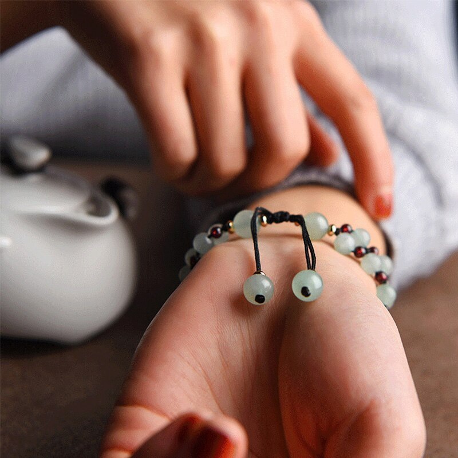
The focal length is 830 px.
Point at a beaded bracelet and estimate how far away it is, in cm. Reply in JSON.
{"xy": [310, 232], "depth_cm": 24.0}
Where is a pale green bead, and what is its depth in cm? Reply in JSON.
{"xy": [307, 285], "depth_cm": 20.8}
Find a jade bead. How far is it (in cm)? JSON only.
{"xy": [258, 289], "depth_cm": 20.9}
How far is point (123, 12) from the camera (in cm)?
26.4
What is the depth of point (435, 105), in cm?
34.5
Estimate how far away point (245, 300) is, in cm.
21.4
